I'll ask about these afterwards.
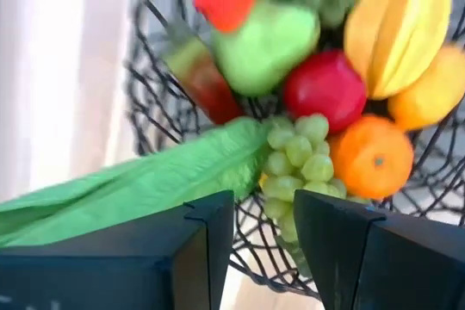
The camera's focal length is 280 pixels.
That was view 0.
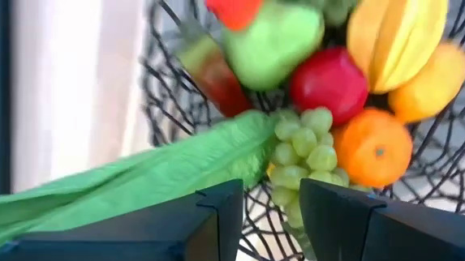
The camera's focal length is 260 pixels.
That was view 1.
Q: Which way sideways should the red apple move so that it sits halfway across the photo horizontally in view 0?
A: left
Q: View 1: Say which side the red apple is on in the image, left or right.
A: right
